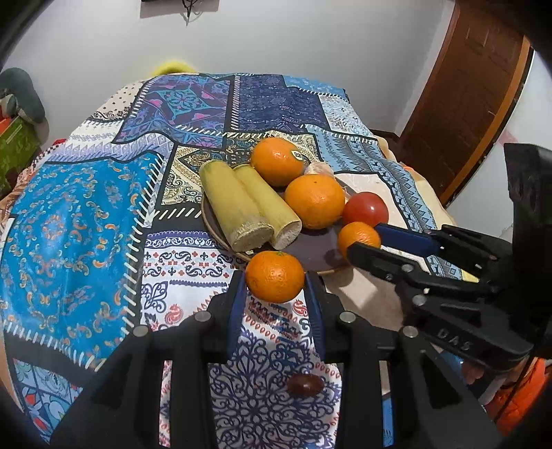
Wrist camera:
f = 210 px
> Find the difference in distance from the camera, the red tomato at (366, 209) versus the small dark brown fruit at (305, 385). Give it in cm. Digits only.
7.0
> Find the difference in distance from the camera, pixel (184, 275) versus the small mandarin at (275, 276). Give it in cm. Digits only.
6.4
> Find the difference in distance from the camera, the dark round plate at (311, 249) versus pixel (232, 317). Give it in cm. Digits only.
12.3
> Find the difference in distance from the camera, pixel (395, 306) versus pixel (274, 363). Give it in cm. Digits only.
4.9
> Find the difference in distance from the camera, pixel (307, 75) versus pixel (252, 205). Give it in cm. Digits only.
100.8
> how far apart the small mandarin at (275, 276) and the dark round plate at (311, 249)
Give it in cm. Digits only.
10.6
